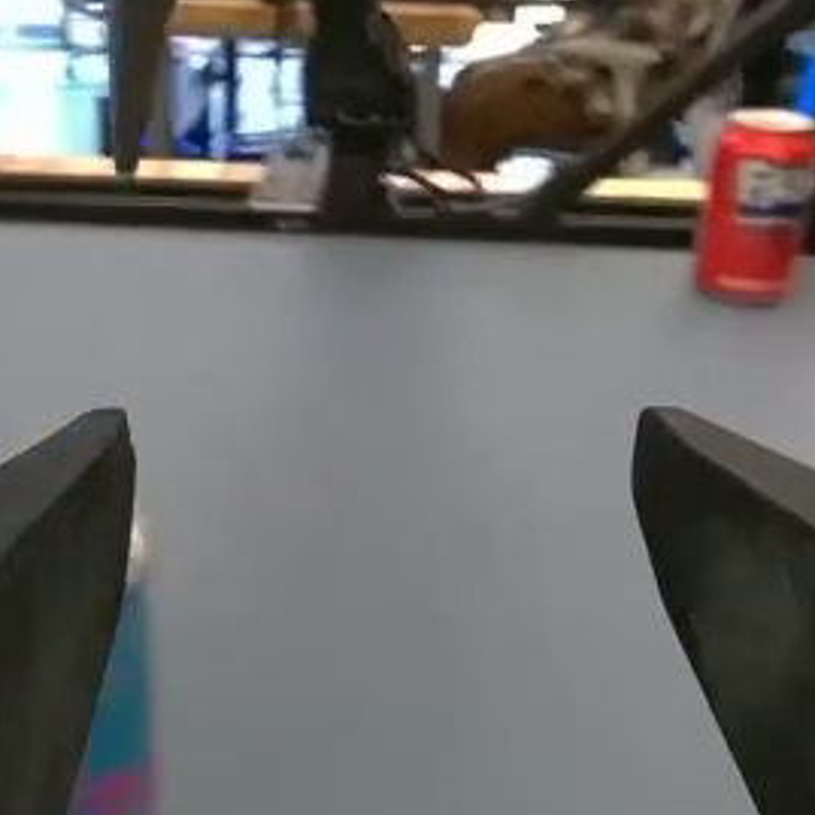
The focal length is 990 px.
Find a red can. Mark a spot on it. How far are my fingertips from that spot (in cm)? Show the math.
Where the fingertips would meet: pixel (384, 463), depth ≈ 11.0 cm
Red can: pixel (765, 168), depth ≈ 64.8 cm
Ahead = object depth - fingertip depth = 64.8 - 11.0 = 53.8 cm
Right of the fingertips ≈ 30.3 cm
Down from the fingertips ≈ -10.1 cm
Straight-line distance = sqrt(ahead^2 + right^2 + down^2) = sqrt(53.8^2 + 30.3^2 + (-10.1)^2) = 62.6 cm
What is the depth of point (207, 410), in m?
0.54
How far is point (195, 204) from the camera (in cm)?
81.1
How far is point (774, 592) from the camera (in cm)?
8.0
